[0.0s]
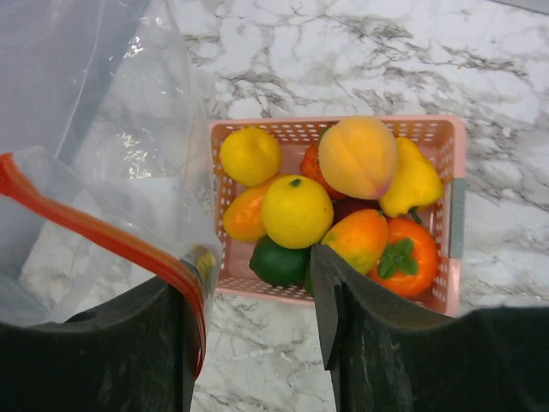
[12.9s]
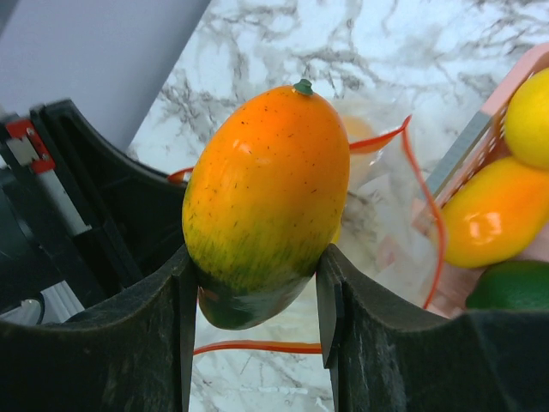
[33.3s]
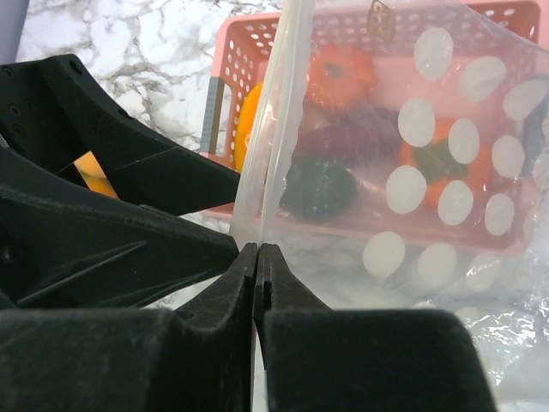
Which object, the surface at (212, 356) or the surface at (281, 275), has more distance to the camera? surface at (281, 275)
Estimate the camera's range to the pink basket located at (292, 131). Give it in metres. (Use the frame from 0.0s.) 0.418
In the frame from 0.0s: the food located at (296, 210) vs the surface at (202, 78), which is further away surface at (202, 78)
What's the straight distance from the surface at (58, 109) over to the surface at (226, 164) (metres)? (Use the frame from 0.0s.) 0.365
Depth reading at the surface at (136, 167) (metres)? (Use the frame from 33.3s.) 0.187
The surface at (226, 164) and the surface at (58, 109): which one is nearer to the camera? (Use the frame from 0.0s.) surface at (226, 164)
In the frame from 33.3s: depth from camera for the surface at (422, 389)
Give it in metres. 0.030
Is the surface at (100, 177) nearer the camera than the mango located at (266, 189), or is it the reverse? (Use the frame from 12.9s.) mango located at (266, 189)
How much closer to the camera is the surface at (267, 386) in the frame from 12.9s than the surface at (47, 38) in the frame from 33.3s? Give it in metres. 0.164
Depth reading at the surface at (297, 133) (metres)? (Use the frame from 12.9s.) 0.104
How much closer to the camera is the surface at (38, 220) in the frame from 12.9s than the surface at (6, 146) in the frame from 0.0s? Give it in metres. 0.396
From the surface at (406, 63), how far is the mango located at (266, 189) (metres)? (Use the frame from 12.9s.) 0.337
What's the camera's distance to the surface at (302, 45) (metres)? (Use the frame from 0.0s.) 0.485
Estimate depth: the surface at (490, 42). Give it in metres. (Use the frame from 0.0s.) 0.410
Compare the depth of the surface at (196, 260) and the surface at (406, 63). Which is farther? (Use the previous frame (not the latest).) surface at (406, 63)
